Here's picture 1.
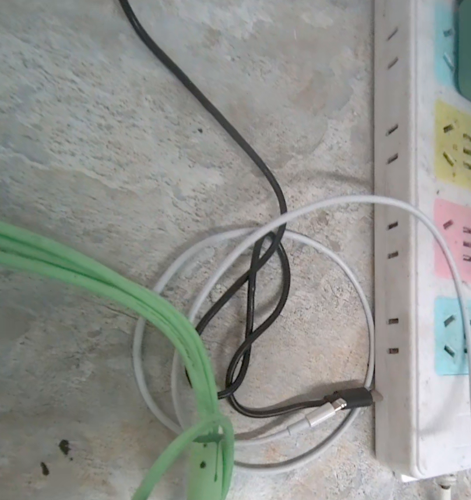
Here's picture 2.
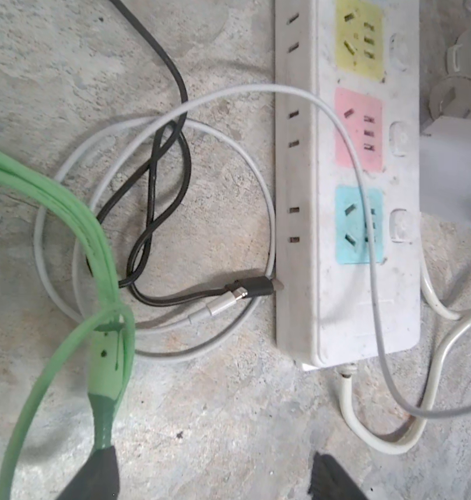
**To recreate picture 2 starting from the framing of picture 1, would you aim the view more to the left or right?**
right

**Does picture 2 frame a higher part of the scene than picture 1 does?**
no

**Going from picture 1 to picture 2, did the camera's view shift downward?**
yes

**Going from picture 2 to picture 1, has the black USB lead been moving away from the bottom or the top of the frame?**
the top

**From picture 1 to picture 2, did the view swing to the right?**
yes

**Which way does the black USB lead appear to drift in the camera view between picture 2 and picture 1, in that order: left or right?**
right

